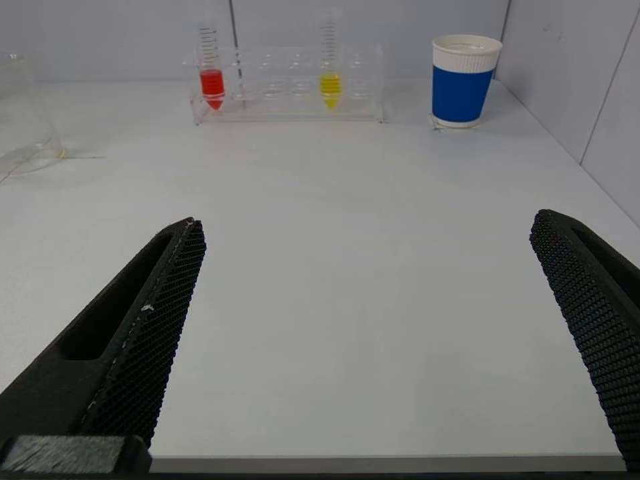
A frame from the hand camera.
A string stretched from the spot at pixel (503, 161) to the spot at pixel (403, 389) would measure 0.304 metres.
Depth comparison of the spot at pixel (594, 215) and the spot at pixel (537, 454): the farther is the spot at pixel (594, 215).
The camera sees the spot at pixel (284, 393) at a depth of 0.240 metres.
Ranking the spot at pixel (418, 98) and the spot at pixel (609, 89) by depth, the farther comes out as the spot at pixel (418, 98).
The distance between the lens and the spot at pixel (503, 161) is 0.448 metres.
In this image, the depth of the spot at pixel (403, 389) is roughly 0.239 metres.
